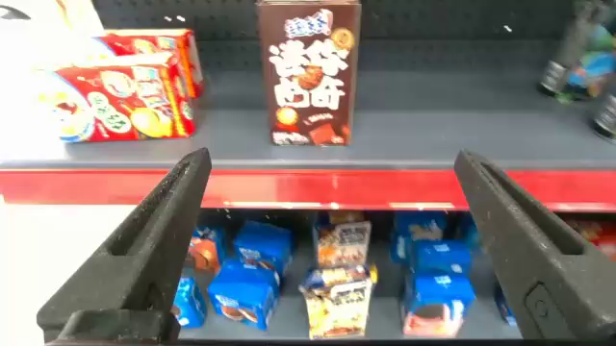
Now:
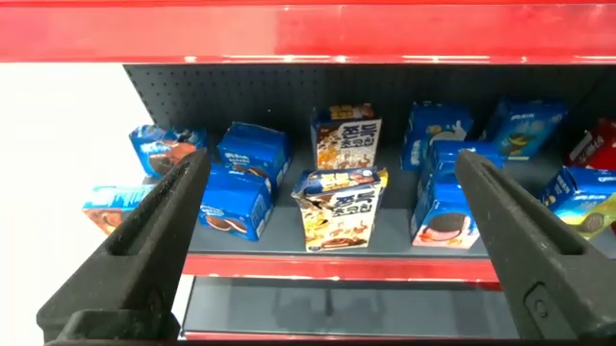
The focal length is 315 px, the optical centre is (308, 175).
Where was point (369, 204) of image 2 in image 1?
[363, 297]
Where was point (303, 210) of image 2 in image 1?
[308, 302]
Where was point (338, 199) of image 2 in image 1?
[337, 293]
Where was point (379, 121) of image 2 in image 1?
[369, 225]
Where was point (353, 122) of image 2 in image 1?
[348, 225]
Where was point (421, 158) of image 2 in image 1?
[406, 252]
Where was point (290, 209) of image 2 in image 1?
[295, 299]
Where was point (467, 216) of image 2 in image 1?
[446, 307]
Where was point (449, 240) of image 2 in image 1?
[434, 328]
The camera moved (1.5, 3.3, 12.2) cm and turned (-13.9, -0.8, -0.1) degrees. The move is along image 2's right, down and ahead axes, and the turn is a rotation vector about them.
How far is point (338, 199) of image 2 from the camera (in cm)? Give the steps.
Match in image 1: (337, 293)
Lens distortion: small
Without the rotation = (337, 293) rotated by (13.9, 0.8, 0.1) degrees = (340, 212)
Shift in y = 212 - 199 = 13 px
Pixels from centre = 212 - 175 = 37 px
Depth = (focal length · move down - pixels from centre · move ahead) / shift = (315 · 3.3 - 37 · 12.2) / 13 = (1039.5 - 451.4) / 13 = 588.1 / 13 = 45.2 cm
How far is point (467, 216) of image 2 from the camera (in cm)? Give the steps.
Match in image 1: (446, 307)
Lens distortion: small
Without the rotation = (446, 307) rotated by (13.9, 0.8, 0.1) degrees = (442, 225)
Shift in x = 442 - 467 = -25 px
Pixels from centre = 442 - 308 = 134 px
Depth = (focal length · move right - pixels from centre · move ahead) / shift = (315 · 1.5 - 134 · 12.2) / (-25) = (472.5 - 1634.8) / (-25) = -1162.3 / (-25) = 46.5 cm
